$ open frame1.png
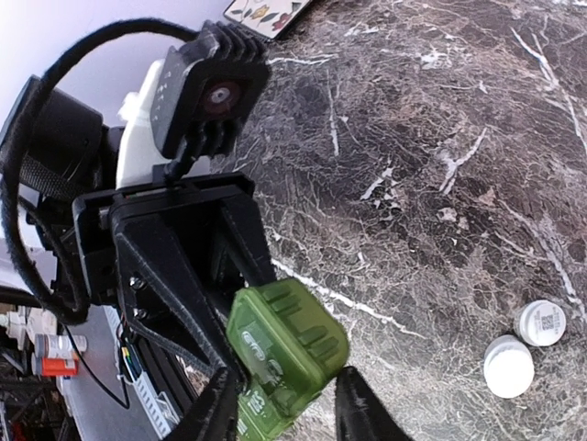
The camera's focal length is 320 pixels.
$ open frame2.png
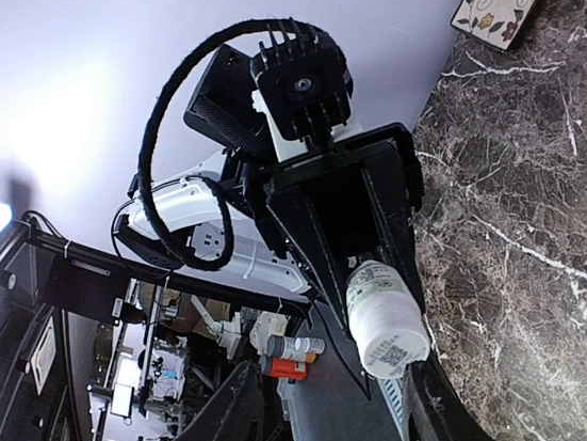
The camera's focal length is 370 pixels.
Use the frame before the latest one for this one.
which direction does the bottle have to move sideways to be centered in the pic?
Left.
